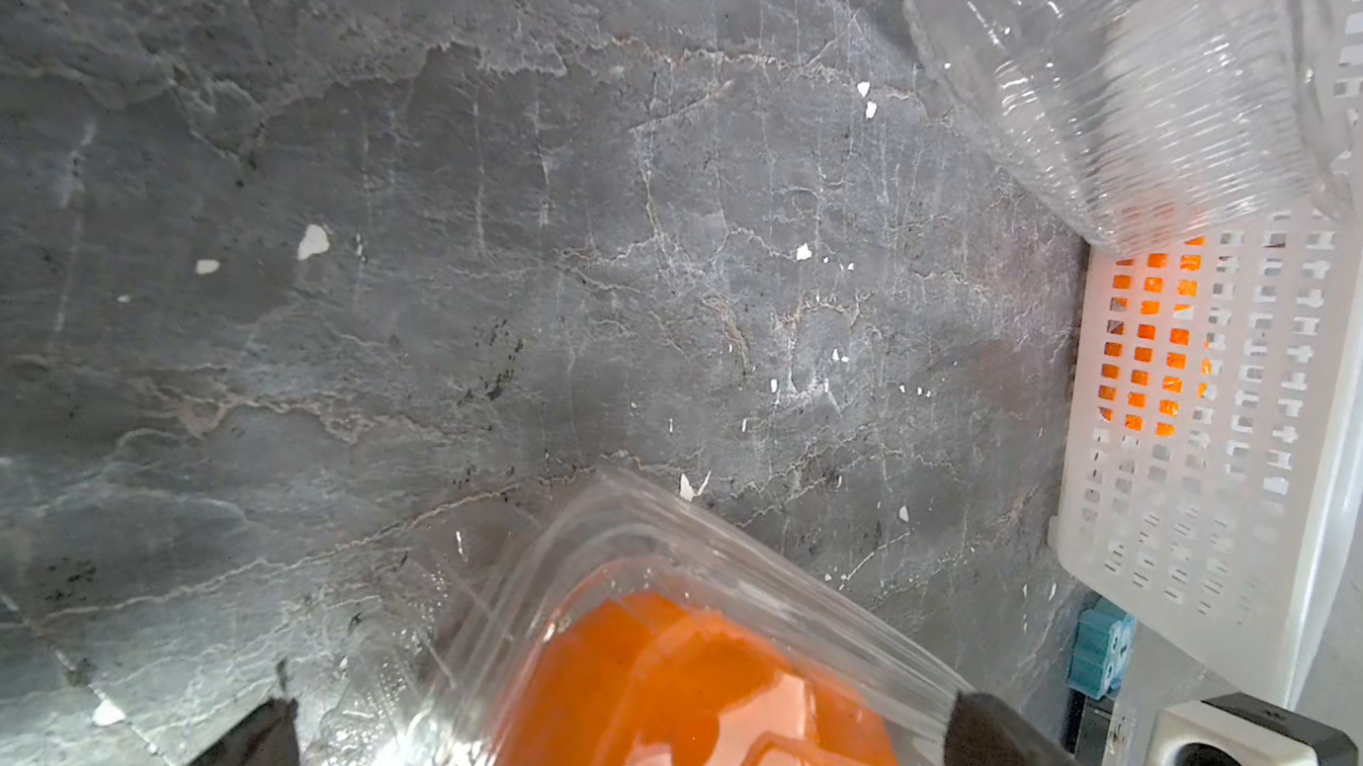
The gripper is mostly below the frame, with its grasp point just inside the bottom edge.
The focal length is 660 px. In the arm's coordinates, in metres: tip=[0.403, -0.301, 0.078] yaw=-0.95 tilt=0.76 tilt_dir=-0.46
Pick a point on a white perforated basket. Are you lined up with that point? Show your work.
White perforated basket: pixel (1240, 329)
Where the gripper would land if lowered straight down: (445, 594)
Offset right in the image ≈ 0.321 m
Offset up in the image ≈ 0.041 m
Image right, in the arm's axes = (cos(yaw), sin(yaw)) = (cos(-0.95), sin(-0.95)) = (0.582, -0.813)
Image up, in the arm's axes = (-sin(yaw), cos(yaw)) = (0.813, 0.582)
Move = offset right × image right + offset up × image up = 0.321 × (0.582, -0.813) + 0.041 × (0.813, 0.582) = (0.220, -0.237) m
Target = tip + move = (0.403, -0.301) + (0.220, -0.237) = (0.623, -0.538) m
Distance to move = √(0.220² + (-0.237)²) = 0.323 m
Lined up (within 0.02 m)? 0.323 ≥ 0.02, so no
